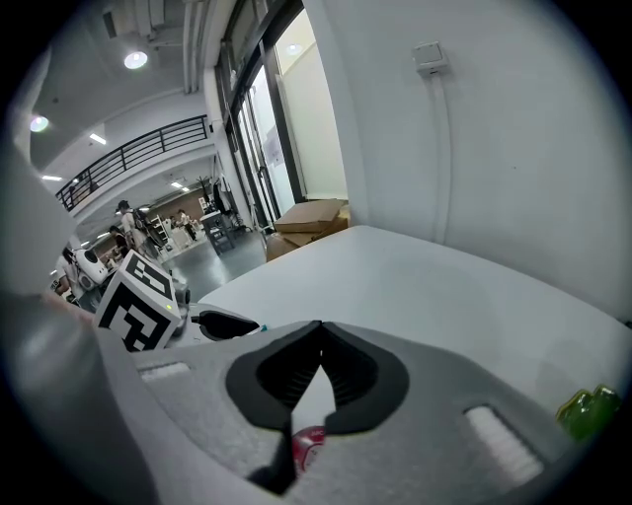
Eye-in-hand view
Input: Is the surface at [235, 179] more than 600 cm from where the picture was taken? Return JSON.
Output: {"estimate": false}
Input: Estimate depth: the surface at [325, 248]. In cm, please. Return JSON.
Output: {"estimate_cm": 45.6}
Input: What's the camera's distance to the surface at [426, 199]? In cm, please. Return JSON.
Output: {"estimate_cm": 38.5}
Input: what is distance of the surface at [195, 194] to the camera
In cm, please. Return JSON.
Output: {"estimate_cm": 351.4}
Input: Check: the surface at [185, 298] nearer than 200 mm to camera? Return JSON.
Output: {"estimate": true}
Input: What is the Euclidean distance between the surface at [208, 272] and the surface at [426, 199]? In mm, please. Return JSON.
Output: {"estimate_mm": 2879}
